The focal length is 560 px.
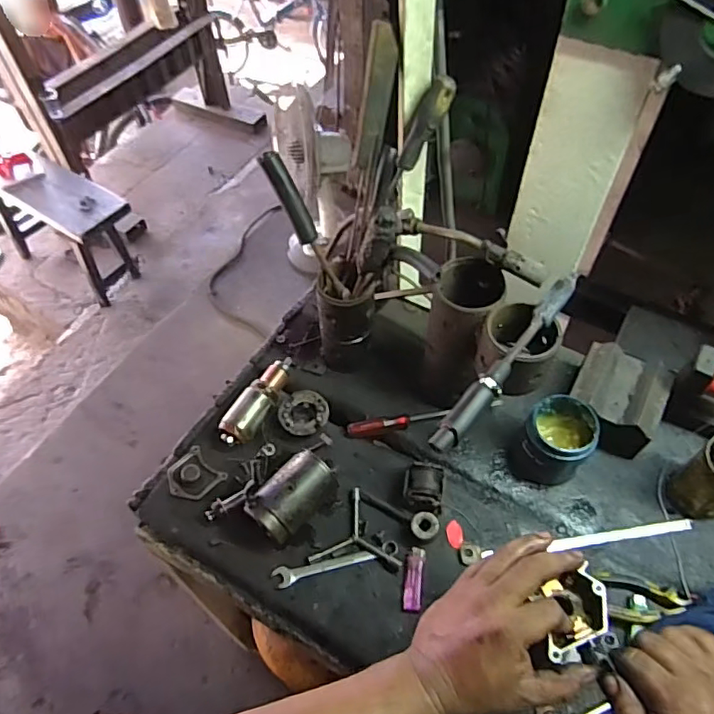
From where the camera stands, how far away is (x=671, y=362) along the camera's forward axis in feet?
3.684

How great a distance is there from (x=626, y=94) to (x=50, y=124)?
2.430 meters

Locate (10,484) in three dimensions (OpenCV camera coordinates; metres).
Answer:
(-1.067, 0.402, 1.729)

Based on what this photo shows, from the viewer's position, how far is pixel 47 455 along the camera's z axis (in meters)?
1.799

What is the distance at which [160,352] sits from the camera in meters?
2.185

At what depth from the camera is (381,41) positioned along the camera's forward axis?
2.030 ft

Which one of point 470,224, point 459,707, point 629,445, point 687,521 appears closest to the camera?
point 459,707

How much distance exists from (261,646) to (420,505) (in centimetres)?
48.6

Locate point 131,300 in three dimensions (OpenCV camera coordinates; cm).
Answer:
(-101.1, -24.2, 257.4)

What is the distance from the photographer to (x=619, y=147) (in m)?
0.774

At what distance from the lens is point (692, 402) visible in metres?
0.779

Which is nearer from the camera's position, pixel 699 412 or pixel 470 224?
pixel 699 412

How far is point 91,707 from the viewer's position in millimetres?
1358

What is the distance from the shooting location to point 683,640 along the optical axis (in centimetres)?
43.3

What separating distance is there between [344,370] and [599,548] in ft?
1.465

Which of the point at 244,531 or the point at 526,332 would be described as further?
the point at 244,531

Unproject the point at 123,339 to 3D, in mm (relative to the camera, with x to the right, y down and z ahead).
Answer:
(-993, -59, 2432)

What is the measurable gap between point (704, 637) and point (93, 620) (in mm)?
1532

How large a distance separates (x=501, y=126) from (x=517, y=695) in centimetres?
197.9

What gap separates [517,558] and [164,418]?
5.291 ft

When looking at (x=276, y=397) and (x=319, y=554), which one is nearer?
(x=319, y=554)

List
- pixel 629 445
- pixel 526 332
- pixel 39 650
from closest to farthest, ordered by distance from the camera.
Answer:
pixel 526 332 → pixel 629 445 → pixel 39 650

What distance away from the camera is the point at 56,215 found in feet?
7.497
